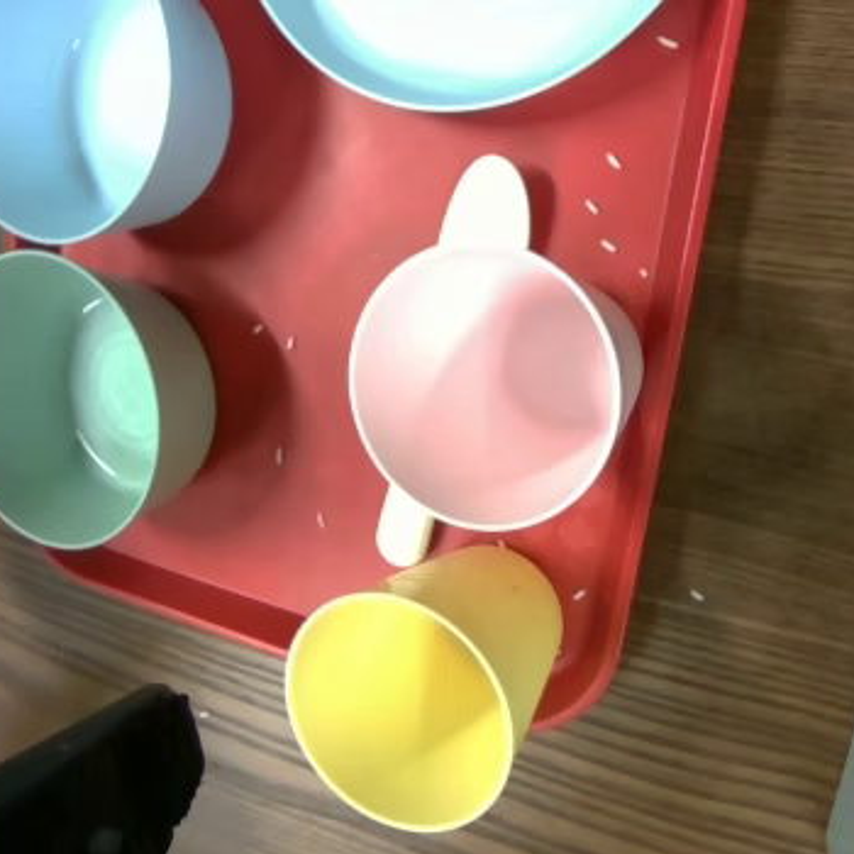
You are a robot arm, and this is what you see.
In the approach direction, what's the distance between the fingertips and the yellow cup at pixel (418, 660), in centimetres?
approx. 15.9 centimetres
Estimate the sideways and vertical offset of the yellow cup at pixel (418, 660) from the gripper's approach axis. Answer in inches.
left by 1.9 inches, down by 4.9 inches
